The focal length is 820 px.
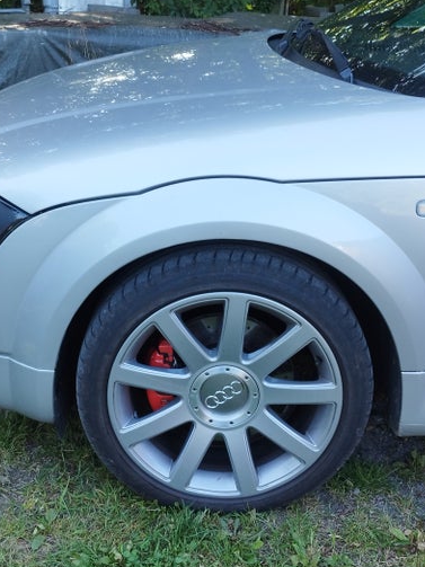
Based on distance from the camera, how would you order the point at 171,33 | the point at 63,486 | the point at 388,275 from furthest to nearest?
the point at 171,33 > the point at 63,486 > the point at 388,275

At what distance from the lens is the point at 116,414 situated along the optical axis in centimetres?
221

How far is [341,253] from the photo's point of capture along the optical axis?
6.68 feet

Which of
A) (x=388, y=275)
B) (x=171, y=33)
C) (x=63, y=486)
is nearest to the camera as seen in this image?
(x=388, y=275)

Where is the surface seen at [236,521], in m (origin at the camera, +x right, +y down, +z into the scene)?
(0.07, 0.67, 2.30)

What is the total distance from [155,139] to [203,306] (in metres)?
0.46

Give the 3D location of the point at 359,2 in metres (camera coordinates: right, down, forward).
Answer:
(0.59, -1.13, 3.31)

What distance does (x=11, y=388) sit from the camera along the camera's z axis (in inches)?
87.8

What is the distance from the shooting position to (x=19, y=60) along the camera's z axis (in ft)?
21.2

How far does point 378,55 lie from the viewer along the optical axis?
2.54 meters

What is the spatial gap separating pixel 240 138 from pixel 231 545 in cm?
109

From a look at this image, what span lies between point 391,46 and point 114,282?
46.2 inches

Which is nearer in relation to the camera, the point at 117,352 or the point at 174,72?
the point at 117,352

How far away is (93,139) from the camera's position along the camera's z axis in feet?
7.15

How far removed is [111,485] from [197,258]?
0.79 meters

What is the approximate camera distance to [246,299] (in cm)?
210

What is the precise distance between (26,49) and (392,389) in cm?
511

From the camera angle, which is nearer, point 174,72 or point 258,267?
point 258,267

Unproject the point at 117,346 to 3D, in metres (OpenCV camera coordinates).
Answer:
(-0.25, 0.17, 2.13)

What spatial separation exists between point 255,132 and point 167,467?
3.14ft

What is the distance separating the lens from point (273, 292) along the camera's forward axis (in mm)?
2089

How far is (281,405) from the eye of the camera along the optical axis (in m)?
2.30

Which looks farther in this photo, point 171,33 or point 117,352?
point 171,33
